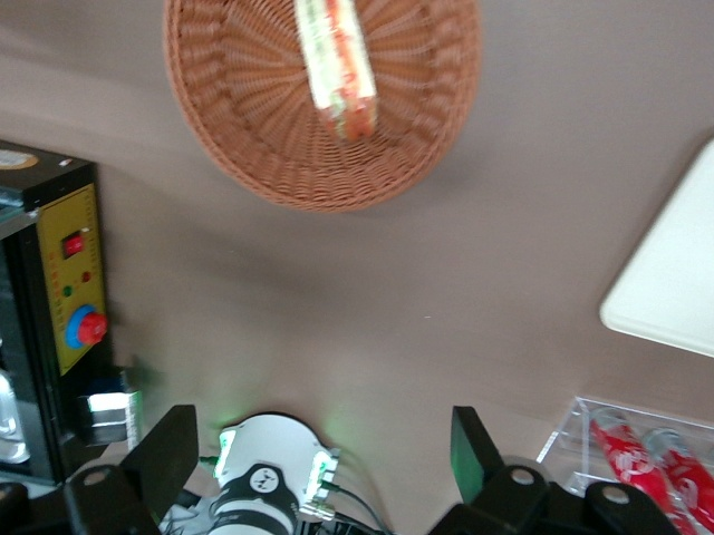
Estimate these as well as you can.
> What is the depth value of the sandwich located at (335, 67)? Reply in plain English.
Maybe 35.4 centimetres.
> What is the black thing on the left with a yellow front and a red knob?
A machine with a control panel
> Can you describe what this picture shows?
A robot's gripper camera looks down on a plain surface with a wrapped sandwich in a wicker basket, a black machine with a yellow panel, a white board-like object, and red bottles in a clear container.
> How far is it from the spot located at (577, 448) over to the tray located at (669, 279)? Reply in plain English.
Approximately 31.1 centimetres.
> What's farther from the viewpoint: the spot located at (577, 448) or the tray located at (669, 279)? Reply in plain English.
The spot located at (577, 448), I'd say.
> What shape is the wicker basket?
Round
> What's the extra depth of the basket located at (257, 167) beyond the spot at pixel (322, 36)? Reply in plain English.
Around 10.3 centimetres deeper.
